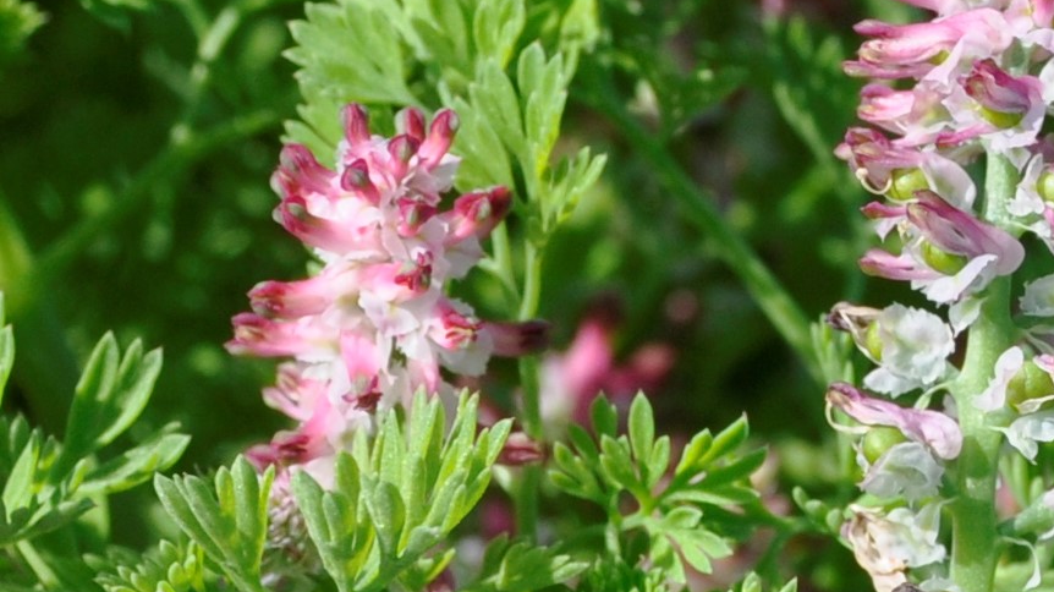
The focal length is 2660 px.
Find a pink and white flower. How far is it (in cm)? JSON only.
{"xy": [372, 289], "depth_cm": 11.2}
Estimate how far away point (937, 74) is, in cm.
10.5
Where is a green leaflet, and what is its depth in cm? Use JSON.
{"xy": [663, 486], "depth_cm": 11.7}
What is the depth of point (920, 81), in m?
0.109
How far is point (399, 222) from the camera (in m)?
0.111
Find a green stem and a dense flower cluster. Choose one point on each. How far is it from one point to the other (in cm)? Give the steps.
Green stem: pixel (722, 235), depth ≈ 13.3 cm
Dense flower cluster: pixel (937, 148), depth ≈ 10.7 cm
Gap across the image ≈ 0.9 cm
Depth gap = 13.3 - 10.7 = 2.6 cm
Total distance = √(gap across the image² + depth gap²) = √(0.9² + 2.6²) = 2.8 cm
